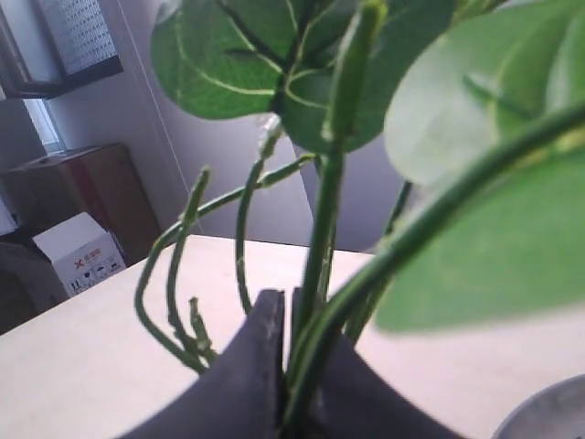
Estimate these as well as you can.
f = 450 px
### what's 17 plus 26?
it's 43

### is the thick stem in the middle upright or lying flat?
it's standing mostly upright.

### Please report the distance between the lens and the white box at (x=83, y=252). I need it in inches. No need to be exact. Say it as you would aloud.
Seventy inches

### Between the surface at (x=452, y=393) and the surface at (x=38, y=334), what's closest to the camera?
The surface at (x=452, y=393)

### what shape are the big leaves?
broad and rounded

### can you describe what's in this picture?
a close-up of a green, artificial-looking plant with broad leaves and thin stems in front of a pale surface, with some boxes in the blurry background on the left.

